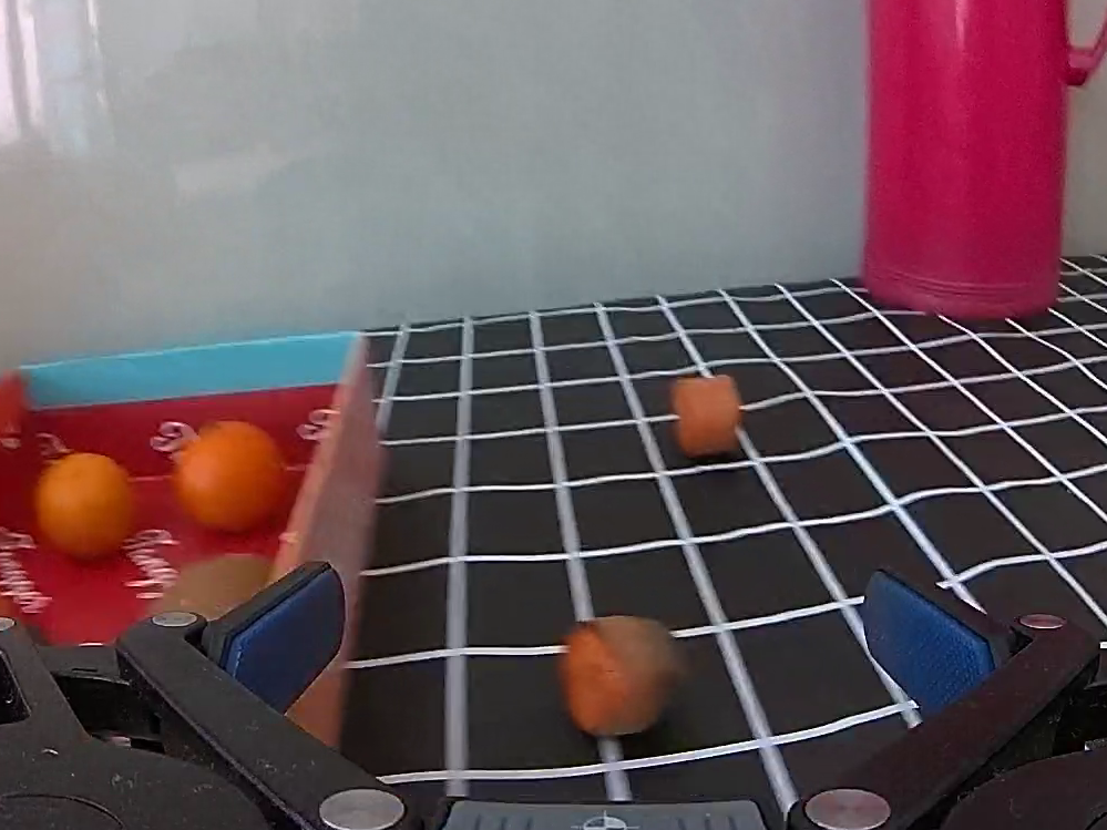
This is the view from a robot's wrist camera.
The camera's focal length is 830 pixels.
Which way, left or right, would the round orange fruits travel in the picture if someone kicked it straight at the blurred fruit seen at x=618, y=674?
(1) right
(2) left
(1) right
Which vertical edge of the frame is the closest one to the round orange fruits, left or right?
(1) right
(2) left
(2) left
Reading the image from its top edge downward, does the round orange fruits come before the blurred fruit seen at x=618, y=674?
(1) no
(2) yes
(2) yes
